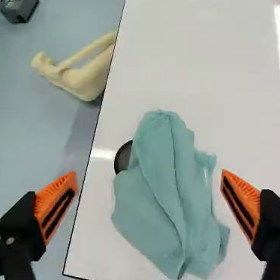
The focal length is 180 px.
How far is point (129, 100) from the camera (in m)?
0.363
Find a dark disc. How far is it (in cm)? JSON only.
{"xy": [122, 158], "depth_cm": 31.6}
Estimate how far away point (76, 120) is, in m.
1.286
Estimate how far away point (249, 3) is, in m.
0.420
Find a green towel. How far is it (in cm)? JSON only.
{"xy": [166, 191], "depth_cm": 25.3}
